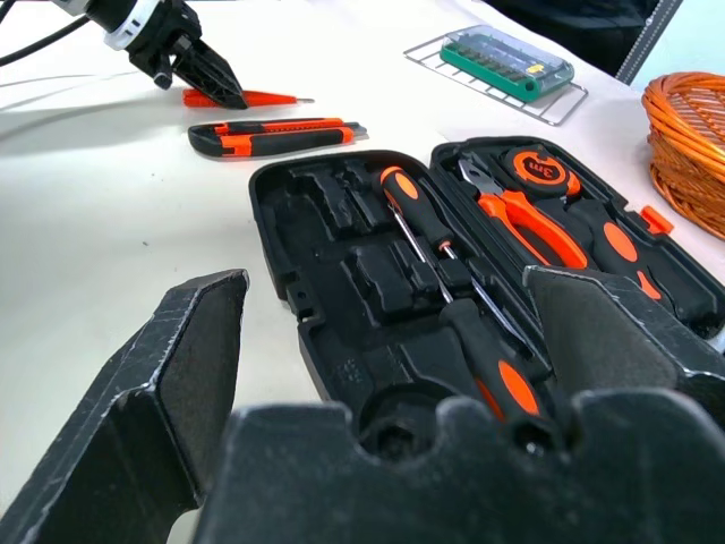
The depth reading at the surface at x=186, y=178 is 32.7 centimeters.
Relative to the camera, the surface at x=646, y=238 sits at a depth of 32.0 centimeters.
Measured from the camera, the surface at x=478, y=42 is 55.6 centimeters away.
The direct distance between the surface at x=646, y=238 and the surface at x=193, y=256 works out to 31.4 centimeters.
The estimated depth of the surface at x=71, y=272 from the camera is 25.3 centimeters.
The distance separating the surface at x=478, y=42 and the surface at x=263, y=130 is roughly 34.4 centimeters.
